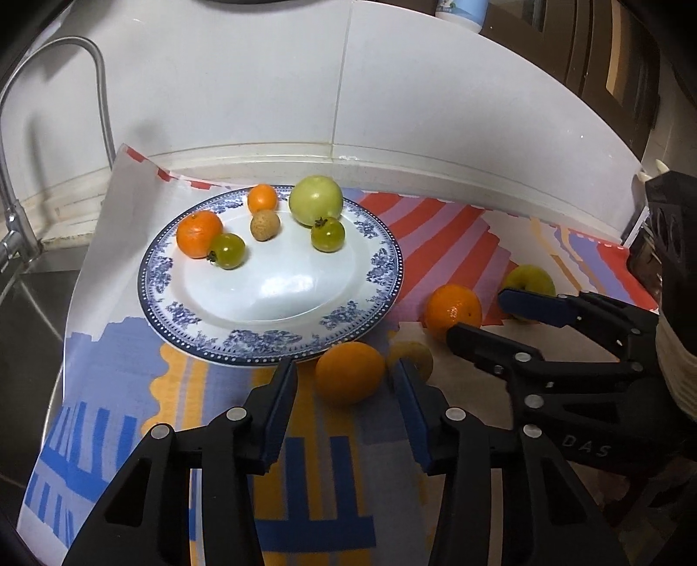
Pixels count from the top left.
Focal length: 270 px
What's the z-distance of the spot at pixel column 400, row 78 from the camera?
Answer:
approx. 0.214 m
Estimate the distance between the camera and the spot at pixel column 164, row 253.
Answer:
approx. 0.189 m
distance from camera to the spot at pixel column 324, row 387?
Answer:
approx. 0.124 m
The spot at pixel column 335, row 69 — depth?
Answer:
approx. 0.204 m
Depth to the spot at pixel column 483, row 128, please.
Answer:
approx. 0.256 m
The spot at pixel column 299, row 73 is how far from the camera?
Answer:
approx. 0.204 m
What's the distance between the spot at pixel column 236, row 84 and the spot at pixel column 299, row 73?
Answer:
approx. 0.069 m
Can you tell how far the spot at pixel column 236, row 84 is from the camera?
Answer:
approx. 0.201 m
